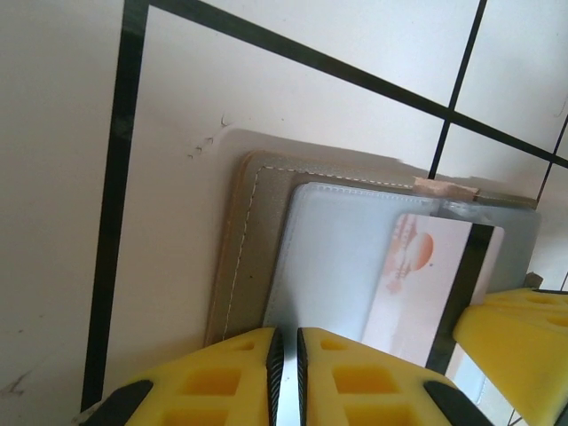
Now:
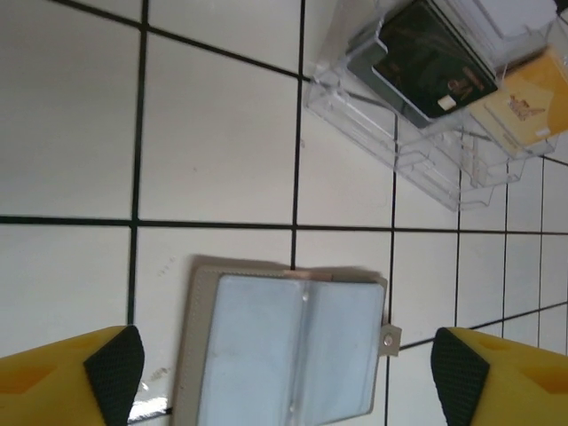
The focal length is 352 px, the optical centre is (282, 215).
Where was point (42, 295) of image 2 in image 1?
out of view
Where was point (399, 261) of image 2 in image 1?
[541, 209]
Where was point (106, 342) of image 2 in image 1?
on the gripper
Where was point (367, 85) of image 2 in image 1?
out of view
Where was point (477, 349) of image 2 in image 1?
on the gripper
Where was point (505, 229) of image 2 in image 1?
out of view
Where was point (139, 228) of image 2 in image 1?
[153, 10]
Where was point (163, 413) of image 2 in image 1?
out of view
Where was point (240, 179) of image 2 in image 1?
out of view
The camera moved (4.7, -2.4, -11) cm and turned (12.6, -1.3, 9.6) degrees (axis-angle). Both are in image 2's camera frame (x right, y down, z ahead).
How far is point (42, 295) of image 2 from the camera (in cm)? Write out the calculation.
In image 1: out of view, so can't triangulate
Depth by eye ≈ 15.5 cm
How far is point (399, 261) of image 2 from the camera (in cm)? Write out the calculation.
In image 1: (541, 209)
Lens distortion: small
With the camera's turn undone = (541, 209) rotated by (-12.6, 1.3, -9.6) degrees = (557, 242)
Disparity in x = 557 − 399 = 158 px
Pixels from centre = 557 − 282 = 275 px
Depth = (focal length × move right − pixels from centre × move ahead) ÷ disparity = (352 × 4.7 − 275 × (-11)) ÷ 158 = (1654.4 − (-3025)) ÷ 158 = 4679.4 ÷ 158 = 29.6 cm
